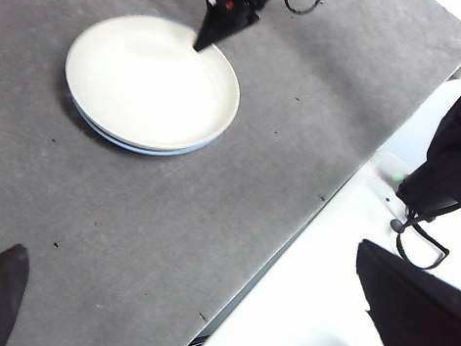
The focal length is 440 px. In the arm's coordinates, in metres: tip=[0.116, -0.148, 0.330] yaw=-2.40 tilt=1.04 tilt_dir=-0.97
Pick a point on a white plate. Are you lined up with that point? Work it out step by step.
White plate: at (155, 93)
Spot straight below the gripper: below the image
Offset right in the image ≈ 0.017 m
Offset up in the image ≈ 0.345 m
Image right, in the arm's axes = (cos(yaw), sin(yaw)) = (cos(-2.40), sin(-2.40)) = (-0.737, -0.675)
Image up, in the arm's axes = (-sin(yaw), cos(yaw)) = (0.675, -0.737)
Move = offset right × image right + offset up × image up = 0.017 × (-0.737, -0.675) + 0.345 × (0.675, -0.737) = (0.220, -0.266) m
Goal = tip + move = (0.116, -0.148) + (0.220, -0.266) = (0.336, -0.414) m
Length of the move = √(0.220² + (-0.266)²) = 0.345 m
Lined up (within 0.02 m)? 0.345 ≥ 0.02, so no
